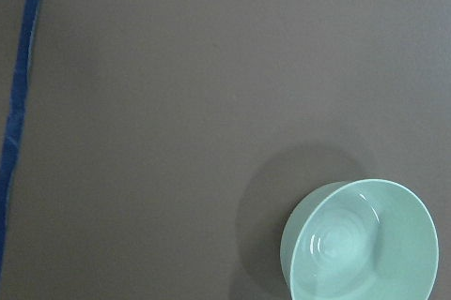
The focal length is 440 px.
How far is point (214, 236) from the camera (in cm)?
31.4
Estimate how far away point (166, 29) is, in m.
0.304
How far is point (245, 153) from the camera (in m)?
0.322
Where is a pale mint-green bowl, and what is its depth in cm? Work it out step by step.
Pixel: (359, 240)
Edge pixels: (281, 247), (437, 247)
Apparent span = 437 − 281 = 156 px
Real span ≈ 11.9 cm
Distance = focal length × real span ÷ apparent span = 440 × 11.9 ÷ 156 = 33.6 cm
